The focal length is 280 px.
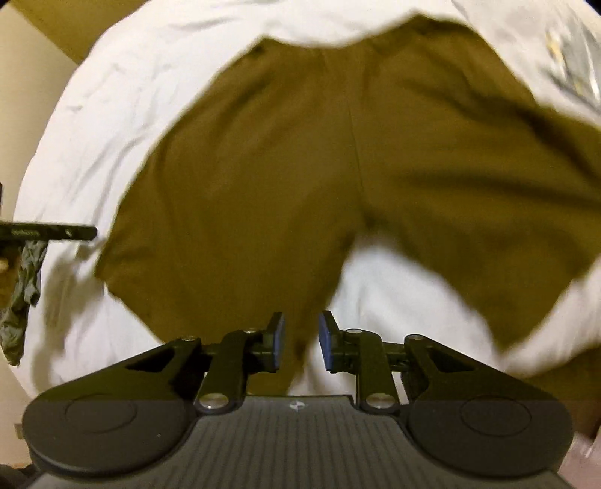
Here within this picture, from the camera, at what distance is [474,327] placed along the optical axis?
19.2 centimetres

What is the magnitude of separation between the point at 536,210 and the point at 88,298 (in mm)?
540

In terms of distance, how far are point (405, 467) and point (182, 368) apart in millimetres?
62

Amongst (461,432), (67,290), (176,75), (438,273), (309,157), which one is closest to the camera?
(461,432)

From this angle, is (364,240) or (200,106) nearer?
(364,240)

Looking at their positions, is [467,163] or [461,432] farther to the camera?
[467,163]

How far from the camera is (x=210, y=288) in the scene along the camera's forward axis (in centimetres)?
25.1

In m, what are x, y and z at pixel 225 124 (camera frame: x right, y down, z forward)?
(-0.089, -0.158, 0.294)

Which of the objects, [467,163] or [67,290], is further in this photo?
[67,290]

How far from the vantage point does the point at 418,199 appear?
8.46 inches

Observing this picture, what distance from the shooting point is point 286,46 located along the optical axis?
332 mm

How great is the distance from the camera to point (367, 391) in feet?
0.20

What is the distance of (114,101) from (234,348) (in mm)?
673

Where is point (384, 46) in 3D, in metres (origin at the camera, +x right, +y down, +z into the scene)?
(0.111, -0.286, 0.287)

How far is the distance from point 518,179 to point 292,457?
0.896 ft

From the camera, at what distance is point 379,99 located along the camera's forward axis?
0.26 metres

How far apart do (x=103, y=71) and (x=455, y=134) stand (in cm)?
92.5

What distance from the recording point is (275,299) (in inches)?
9.20

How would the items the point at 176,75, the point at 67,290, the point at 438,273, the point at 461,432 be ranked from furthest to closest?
the point at 176,75
the point at 67,290
the point at 438,273
the point at 461,432

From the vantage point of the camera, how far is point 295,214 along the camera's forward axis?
24.4 cm

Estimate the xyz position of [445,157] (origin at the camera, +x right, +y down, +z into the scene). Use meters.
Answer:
(0.129, -0.091, 0.216)

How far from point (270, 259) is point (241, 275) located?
0.03 meters

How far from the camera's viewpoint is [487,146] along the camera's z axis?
0.21 m
